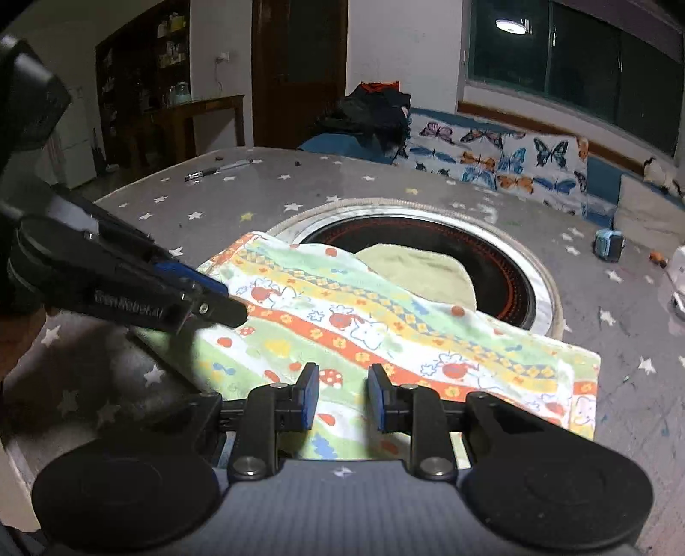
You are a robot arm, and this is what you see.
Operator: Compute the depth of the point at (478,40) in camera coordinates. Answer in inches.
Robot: About 70.5 inches.
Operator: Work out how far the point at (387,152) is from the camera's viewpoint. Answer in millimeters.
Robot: It's 1725 millimeters away.
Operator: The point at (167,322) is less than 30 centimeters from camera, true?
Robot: yes
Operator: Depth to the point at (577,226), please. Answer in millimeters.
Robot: Its depth is about 423 millimeters.
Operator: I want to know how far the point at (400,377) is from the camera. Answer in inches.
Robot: 6.5 inches from the camera.
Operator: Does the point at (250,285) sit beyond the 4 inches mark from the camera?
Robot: yes
